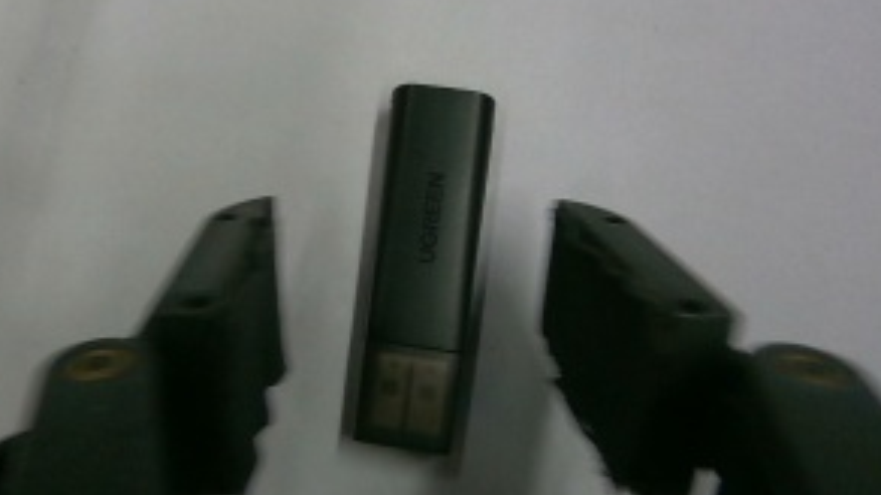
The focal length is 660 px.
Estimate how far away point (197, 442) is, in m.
0.073
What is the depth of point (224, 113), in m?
0.124
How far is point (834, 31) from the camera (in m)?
0.126
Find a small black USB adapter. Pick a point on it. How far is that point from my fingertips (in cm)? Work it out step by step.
Where the fingertips would meet: at (409, 273), depth ≈ 11.4 cm
Small black USB adapter: at (423, 264), depth ≈ 11.0 cm
Ahead = object depth − fingertip depth = 11.0 − 11.4 = -0.4 cm
Right of the fingertips ≈ 0.2 cm
Down from the fingertips ≈ -0.2 cm
Total distance = √(ahead² + right² + down²) = √((-0.4)² + 0.2² + (-0.2)²) = 0.5 cm
